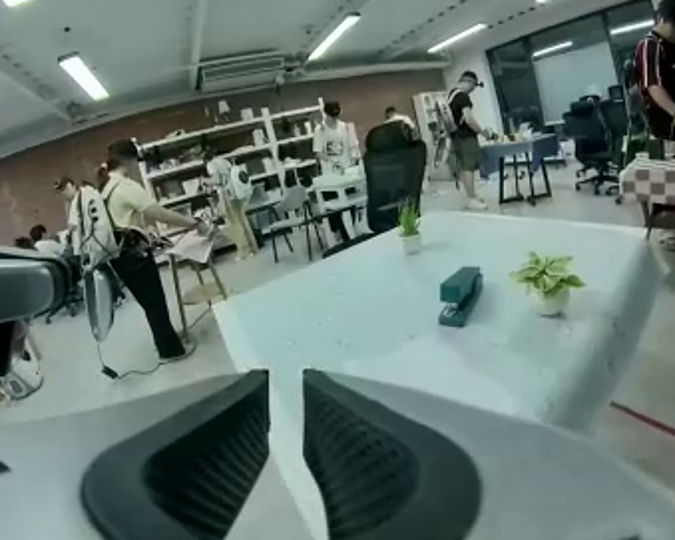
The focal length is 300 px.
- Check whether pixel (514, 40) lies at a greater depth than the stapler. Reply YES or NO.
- YES
